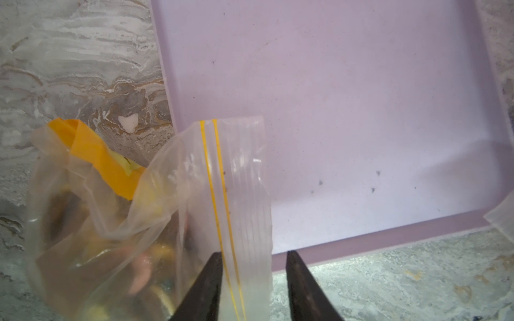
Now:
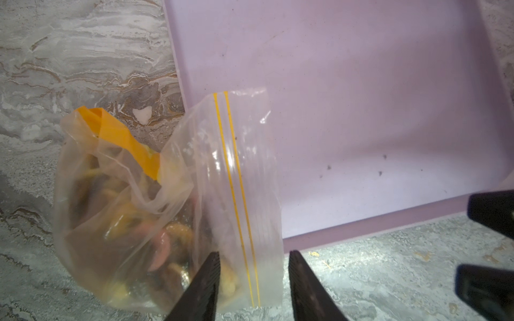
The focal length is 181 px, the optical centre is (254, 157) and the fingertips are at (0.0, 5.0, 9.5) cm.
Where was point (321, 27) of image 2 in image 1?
[317, 35]
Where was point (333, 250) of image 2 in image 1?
[323, 267]
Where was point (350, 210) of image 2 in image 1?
[341, 227]
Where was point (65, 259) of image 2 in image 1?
[36, 282]
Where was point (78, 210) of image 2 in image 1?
[52, 229]
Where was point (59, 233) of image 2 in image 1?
[31, 255]
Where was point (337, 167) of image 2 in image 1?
[328, 181]
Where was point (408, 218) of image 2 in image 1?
[402, 237]
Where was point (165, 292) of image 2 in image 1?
[146, 315]
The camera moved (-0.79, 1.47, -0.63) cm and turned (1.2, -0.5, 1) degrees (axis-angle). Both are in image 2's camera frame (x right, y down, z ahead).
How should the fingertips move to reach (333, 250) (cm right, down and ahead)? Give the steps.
Same point in image 1: (323, 267)
Lens distortion: small
Corrected for the turn = (323, 267) rotated by (-1.2, 0.5, -1) degrees = (328, 271)
Disparity in y = 271 - 250 = 21 px
Pixels from centre = 271 - 157 = 114 px
Depth = (focal length * move down - pixels from centre * move ahead) / disparity = (181 * 1.47 - 114 * (-0.63)) / 21 = (266.07 - (-71.82)) / 21 = 337.89 / 21 = 16.1 cm
Right of the camera ≈ 7.0 cm
Down from the camera ≈ 7.8 cm
Offset = (right, down, depth) - fingertips = (7.0, 7.8, 16.1) - (0.0, 5.0, 9.5) = (7.0, 2.8, 6.6) cm
Would the fingertips close on that exact spot? no
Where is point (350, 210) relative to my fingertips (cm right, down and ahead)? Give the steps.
Same point in image 1: (341, 227)
Lens distortion: small
Corrected for the turn = (341, 227) rotated by (-1.2, 0.5, -1) degrees = (345, 230)
Disparity in y = 230 - 210 = 20 px
Pixels from centre = 230 - 157 = 73 px
Depth = (focal length * move down - pixels from centre * move ahead) / disparity = (181 * 1.47 - 73 * (-0.63)) / 20 = (266.07 - (-45.99)) / 20 = 312.06 / 20 = 15.6 cm
Right of the camera ≈ 8.3 cm
Down from the camera ≈ 4.3 cm
Offset = (right, down, depth) - fingertips = (8.3, 4.3, 15.6) - (0.0, 5.0, 9.5) = (8.3, -0.7, 6.1) cm
Would the fingertips close on that exact spot? no
